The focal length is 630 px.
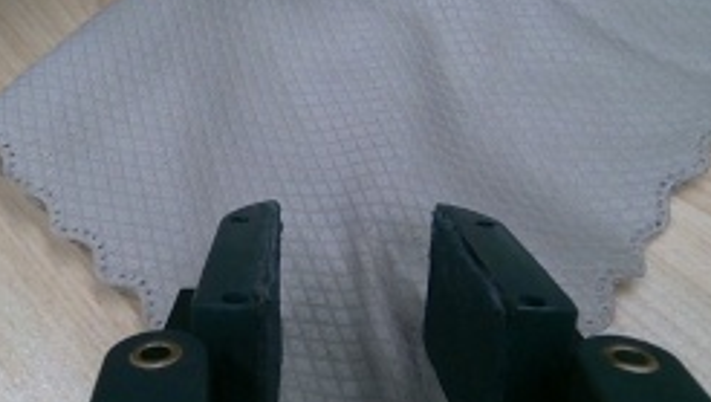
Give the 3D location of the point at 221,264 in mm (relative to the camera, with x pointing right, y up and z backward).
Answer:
(-17, -8, -79)

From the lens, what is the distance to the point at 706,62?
14.8 centimetres

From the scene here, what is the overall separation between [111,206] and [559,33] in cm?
10.8

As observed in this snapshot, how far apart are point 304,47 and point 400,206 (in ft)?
0.16

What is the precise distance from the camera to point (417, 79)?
14.3 centimetres

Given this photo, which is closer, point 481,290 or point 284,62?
point 481,290

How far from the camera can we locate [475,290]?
0.08 meters

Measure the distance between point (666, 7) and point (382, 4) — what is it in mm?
67

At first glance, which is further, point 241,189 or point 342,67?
point 342,67

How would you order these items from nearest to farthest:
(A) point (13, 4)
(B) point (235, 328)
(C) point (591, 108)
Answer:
1. (B) point (235, 328)
2. (C) point (591, 108)
3. (A) point (13, 4)

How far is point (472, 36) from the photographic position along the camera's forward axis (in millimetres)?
151

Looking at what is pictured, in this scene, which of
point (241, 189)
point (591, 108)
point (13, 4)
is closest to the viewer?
point (241, 189)

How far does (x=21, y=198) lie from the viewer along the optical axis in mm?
127

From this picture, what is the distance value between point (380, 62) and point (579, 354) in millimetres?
92

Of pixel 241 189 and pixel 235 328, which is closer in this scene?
pixel 235 328

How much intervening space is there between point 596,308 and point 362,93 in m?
0.07

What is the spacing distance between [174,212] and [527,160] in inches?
2.80

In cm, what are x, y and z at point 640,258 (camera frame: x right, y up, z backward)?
(5.3, -1.1, -12.1)

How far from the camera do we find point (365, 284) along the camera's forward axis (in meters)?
0.12

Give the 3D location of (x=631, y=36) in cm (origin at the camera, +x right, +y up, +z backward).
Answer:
(6.3, 3.8, -15.3)

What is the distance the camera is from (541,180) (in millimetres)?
129

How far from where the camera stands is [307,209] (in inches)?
4.95

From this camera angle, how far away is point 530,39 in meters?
0.15
